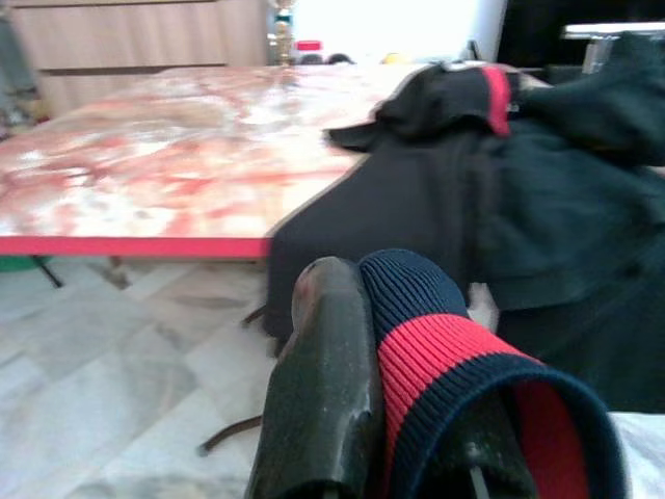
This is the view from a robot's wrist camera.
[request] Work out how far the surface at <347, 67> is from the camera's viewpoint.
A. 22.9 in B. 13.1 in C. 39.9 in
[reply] C
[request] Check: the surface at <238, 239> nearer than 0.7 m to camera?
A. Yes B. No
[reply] A
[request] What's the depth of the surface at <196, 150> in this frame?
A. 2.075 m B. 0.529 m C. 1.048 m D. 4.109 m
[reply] B
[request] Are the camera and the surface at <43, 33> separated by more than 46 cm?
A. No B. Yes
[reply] B
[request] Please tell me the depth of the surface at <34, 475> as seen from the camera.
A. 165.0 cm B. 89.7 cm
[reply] B
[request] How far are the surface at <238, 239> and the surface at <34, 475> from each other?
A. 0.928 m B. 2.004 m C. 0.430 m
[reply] A
